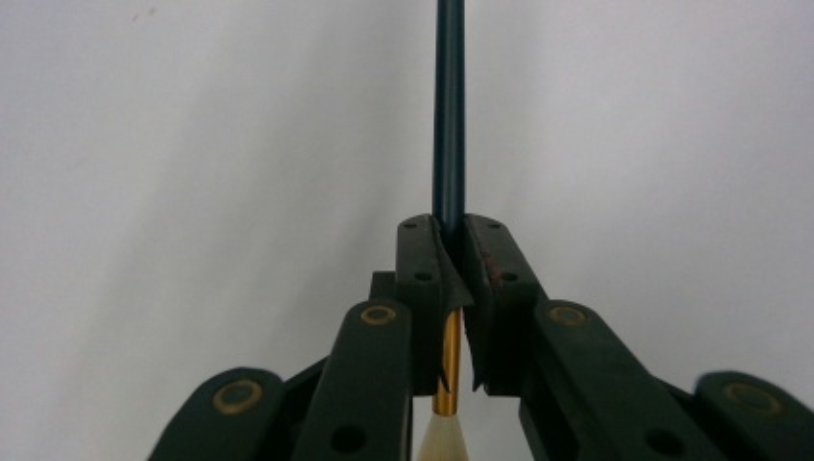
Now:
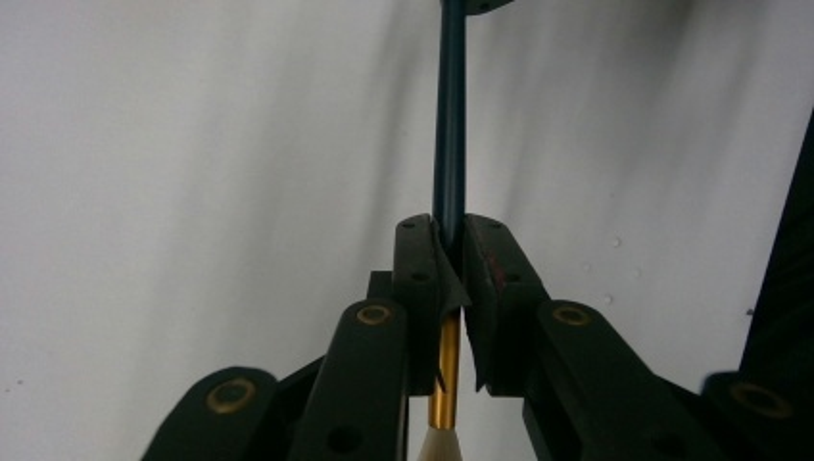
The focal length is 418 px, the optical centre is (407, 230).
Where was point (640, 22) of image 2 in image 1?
out of view
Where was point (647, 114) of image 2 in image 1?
out of view
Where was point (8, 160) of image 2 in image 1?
out of view
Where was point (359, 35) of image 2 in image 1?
out of view
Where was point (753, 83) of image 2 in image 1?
out of view
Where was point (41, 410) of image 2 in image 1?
[141, 62]
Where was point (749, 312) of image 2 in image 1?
out of view
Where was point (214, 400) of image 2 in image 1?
on the gripper
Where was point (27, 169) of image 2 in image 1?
out of view
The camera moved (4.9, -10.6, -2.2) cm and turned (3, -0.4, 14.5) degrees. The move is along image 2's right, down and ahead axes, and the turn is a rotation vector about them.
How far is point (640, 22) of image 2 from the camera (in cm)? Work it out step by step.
Same point in image 1: out of view, so can't triangulate
Depth by eye ≈ 15.7 cm
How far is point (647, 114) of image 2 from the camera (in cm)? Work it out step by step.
Same point in image 1: out of view, so can't triangulate
Depth by eye ≈ 15.9 cm
